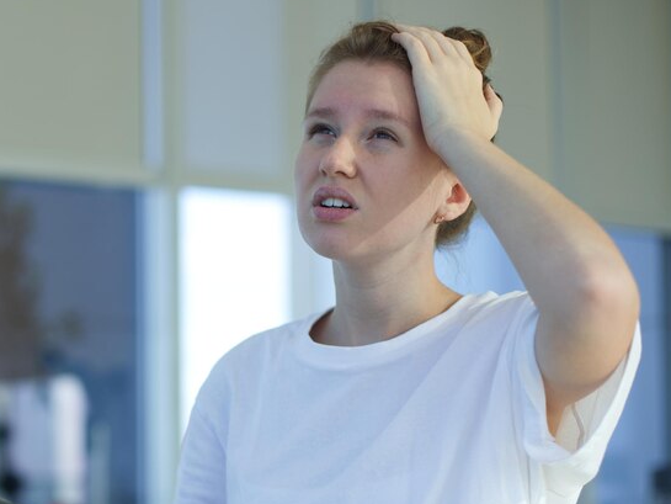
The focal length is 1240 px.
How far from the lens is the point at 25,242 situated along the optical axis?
5335 millimetres

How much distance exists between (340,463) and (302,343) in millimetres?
173

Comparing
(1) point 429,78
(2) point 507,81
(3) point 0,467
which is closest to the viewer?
(1) point 429,78

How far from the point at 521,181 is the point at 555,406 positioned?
0.63 ft

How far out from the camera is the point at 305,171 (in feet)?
3.99

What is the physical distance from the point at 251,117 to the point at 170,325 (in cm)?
103

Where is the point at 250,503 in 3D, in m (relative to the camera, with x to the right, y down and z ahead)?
(-0.08, 0.24, 1.21)

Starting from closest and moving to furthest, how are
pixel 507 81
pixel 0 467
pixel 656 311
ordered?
1. pixel 507 81
2. pixel 0 467
3. pixel 656 311

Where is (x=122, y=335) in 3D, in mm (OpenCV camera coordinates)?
(-976, 384, 5679)

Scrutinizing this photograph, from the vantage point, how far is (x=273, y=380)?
129cm

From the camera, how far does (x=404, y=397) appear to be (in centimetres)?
118

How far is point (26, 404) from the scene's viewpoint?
5269mm

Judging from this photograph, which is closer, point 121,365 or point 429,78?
point 429,78

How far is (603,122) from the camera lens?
19.4 ft

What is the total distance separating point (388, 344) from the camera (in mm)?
1225

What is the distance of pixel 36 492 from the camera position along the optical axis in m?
5.28

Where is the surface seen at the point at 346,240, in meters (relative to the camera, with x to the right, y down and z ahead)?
(0.01, -0.01, 1.20)

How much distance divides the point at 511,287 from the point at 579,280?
3.18 m

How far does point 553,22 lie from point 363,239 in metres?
4.34

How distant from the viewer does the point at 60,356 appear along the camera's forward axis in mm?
5423

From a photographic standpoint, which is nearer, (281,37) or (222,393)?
(222,393)

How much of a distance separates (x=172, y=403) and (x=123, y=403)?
0.24 meters

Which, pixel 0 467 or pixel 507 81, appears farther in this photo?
pixel 0 467
